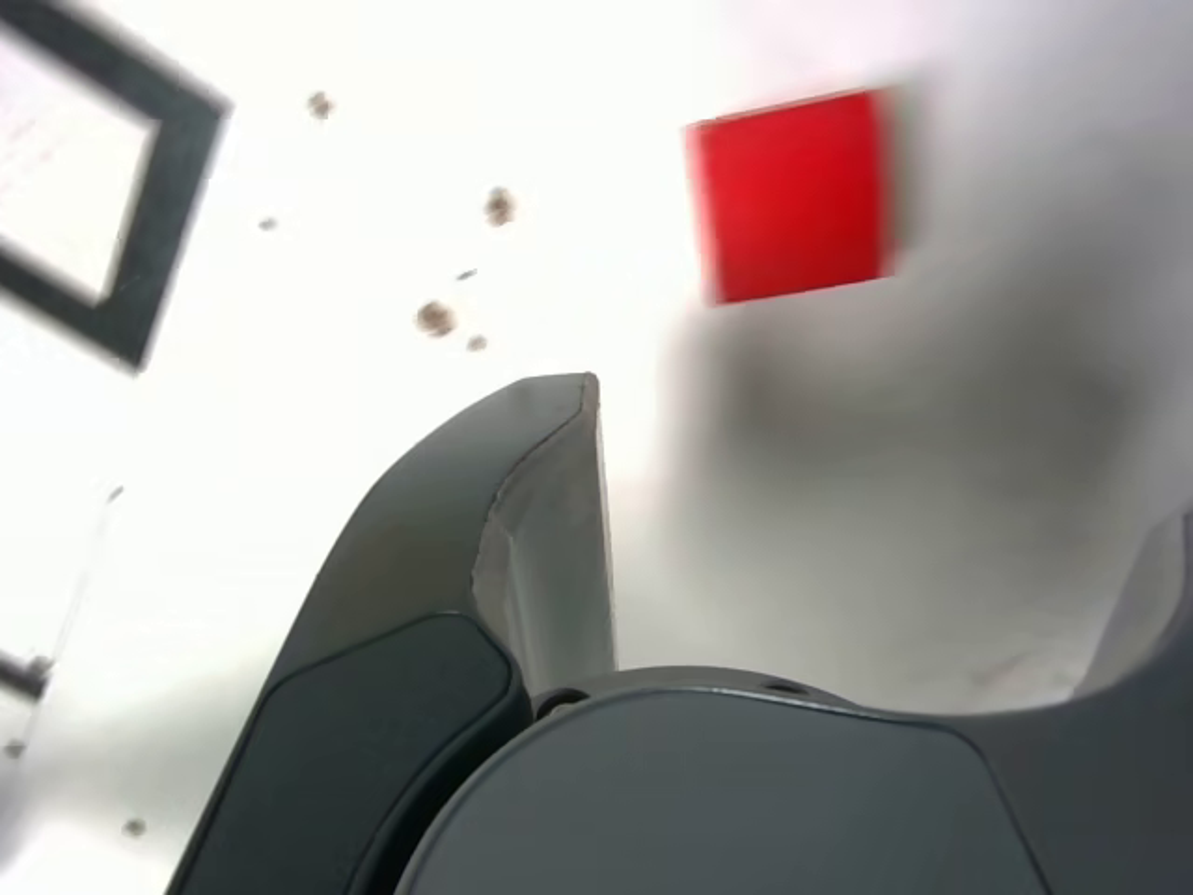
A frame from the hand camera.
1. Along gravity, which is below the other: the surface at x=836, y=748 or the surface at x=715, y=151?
It's the surface at x=715, y=151.
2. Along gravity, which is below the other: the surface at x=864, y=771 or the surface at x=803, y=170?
It's the surface at x=803, y=170.
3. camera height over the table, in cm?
It's 21.0 centimetres up.
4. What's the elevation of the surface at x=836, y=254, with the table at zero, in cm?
It's 3.2 centimetres up.
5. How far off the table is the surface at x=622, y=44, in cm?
It's 0.0 centimetres up.
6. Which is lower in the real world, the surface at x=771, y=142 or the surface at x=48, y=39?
It's the surface at x=48, y=39.
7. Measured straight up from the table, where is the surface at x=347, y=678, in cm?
Its height is 16.1 centimetres.
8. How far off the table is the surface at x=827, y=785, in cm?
Its height is 17.1 centimetres.
